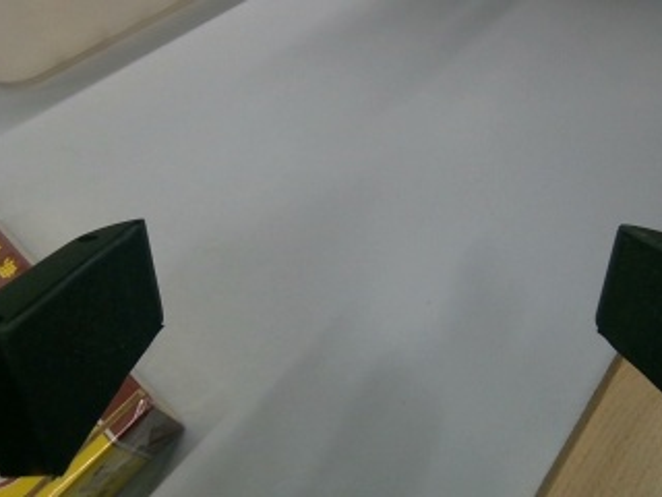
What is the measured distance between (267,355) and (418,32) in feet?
0.614

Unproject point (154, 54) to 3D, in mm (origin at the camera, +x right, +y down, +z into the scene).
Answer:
(-93, -102, 238)

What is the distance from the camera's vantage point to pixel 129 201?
0.180m

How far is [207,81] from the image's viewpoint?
22.2cm

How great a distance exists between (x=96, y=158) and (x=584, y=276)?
199mm

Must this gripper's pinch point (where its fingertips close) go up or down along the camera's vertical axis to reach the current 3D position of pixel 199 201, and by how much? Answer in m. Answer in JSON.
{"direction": "up", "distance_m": 0.025}

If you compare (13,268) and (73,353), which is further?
(13,268)

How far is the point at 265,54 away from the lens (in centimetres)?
23.2

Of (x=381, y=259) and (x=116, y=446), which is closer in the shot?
(x=116, y=446)

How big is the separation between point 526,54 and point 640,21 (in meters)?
0.070

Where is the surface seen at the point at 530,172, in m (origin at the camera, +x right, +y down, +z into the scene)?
(0.080, -0.030, 0.177)

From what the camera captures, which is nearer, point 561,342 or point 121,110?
point 561,342

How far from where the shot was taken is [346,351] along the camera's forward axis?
140mm

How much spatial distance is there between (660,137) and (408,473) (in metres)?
0.173

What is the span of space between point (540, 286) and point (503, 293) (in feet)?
0.043

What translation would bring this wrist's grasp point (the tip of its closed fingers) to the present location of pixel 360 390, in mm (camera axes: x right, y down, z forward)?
(-5, 36, 20)

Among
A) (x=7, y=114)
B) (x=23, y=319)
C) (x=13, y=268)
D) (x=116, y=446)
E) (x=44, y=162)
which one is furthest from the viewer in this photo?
(x=7, y=114)

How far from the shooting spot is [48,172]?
192 mm

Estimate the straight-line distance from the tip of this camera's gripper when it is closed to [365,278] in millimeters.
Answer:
42

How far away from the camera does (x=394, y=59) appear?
22.3 cm

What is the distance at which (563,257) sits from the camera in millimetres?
154

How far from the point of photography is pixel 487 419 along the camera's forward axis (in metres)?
0.125

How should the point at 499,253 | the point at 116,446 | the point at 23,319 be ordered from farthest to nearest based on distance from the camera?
the point at 499,253 > the point at 116,446 > the point at 23,319

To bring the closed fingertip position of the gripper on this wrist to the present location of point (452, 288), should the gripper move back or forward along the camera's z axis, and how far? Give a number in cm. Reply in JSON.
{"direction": "forward", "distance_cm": 3.8}

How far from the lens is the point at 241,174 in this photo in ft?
0.606

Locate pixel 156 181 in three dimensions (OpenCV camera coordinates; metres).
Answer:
(-0.072, -0.028, 0.186)
